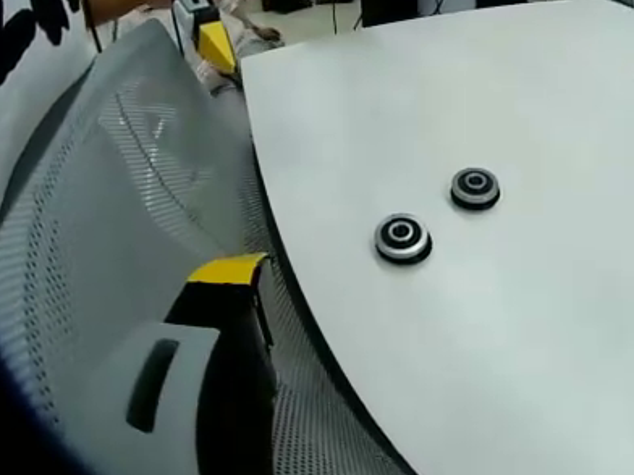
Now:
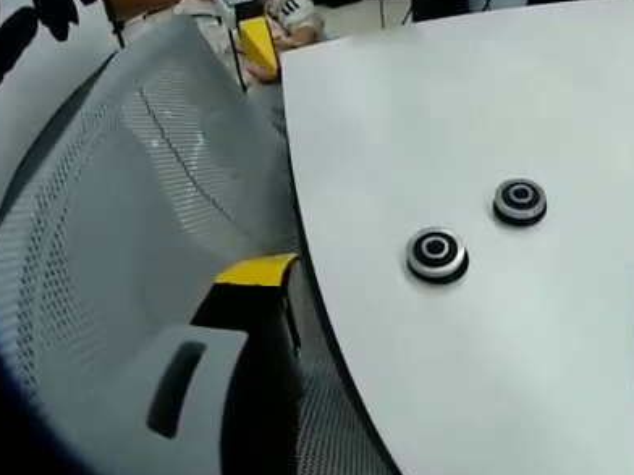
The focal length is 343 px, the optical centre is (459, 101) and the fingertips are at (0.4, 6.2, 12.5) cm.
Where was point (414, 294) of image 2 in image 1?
[384, 275]
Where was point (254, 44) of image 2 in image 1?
[217, 48]
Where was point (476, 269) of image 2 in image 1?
[438, 250]
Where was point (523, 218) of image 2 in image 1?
[478, 203]
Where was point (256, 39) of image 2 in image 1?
[218, 43]
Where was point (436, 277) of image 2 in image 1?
[402, 259]
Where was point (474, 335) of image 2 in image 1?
[442, 310]
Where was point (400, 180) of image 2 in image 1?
[362, 172]
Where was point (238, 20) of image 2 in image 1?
[197, 25]
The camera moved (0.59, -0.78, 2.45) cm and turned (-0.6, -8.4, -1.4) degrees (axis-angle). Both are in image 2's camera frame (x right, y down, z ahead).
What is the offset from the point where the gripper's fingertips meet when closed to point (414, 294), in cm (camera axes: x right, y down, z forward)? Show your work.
In image 1: (384, 275)
Lens distortion: too large to triangulate
Estimated depth ≈ 21.0 cm
Right of the camera ≈ -3.1 cm
Down from the camera ≈ 13.4 cm
Offset = (right, down, depth) - fingertips = (-3.1, 13.4, 21.0) - (0.4, 6.2, 12.5) = (-3.5, 7.2, 8.5) cm
Between the fingers? no
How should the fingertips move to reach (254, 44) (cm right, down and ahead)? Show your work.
In image 1: (217, 48)
Lens distortion: too large to triangulate
Estimated depth ≈ 20.8 cm
Right of the camera ≈ -14.4 cm
Down from the camera ≈ -4.1 cm
Offset = (right, down, depth) - fingertips = (-14.4, -4.1, 20.8) - (0.4, 6.2, 12.5) = (-14.8, -10.3, 8.3) cm
Between the fingers? no
